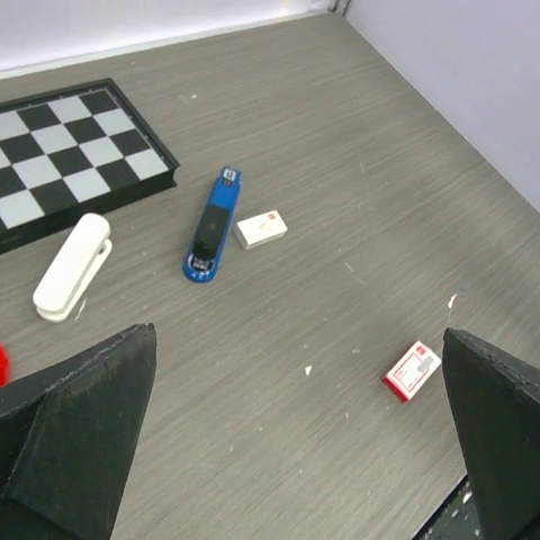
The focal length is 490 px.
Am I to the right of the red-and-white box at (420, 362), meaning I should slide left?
no
